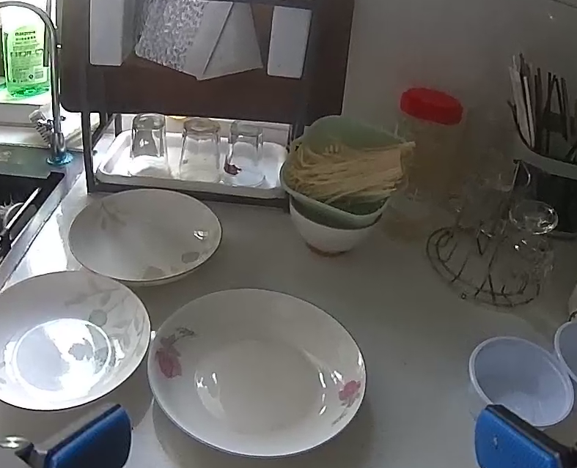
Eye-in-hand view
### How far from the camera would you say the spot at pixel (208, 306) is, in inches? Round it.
That's 22 in.

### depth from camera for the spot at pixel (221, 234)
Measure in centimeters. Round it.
It's roughly 66 cm from the lens.

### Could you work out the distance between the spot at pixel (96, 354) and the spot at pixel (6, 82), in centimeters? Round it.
My estimate is 62 cm.

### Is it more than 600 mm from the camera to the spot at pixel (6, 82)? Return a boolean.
True

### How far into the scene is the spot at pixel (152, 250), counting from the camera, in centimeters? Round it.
Roughly 68 cm from the viewpoint.

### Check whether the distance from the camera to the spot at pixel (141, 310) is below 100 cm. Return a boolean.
True

